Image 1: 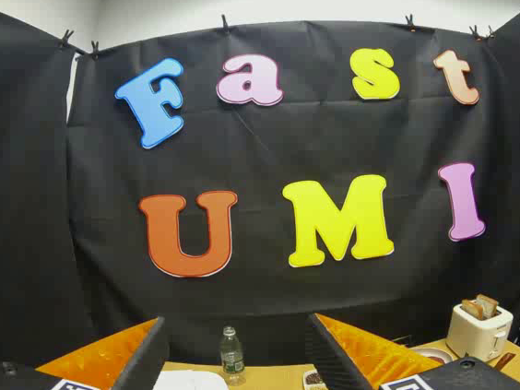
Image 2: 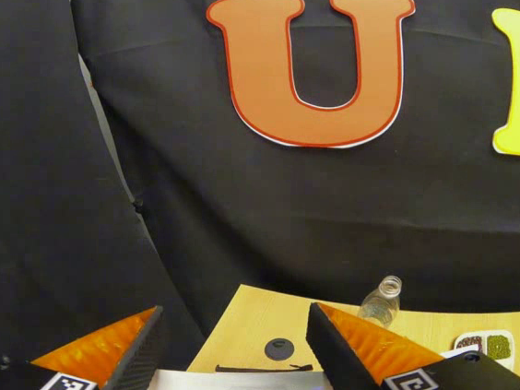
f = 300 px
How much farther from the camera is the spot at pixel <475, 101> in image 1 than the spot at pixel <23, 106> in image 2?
0.473 m
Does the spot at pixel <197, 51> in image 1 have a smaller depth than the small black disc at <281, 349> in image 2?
no
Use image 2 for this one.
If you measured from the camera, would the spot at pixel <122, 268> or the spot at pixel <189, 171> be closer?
the spot at pixel <189, 171>
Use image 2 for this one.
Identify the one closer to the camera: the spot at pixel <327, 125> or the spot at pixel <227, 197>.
the spot at pixel <327, 125>
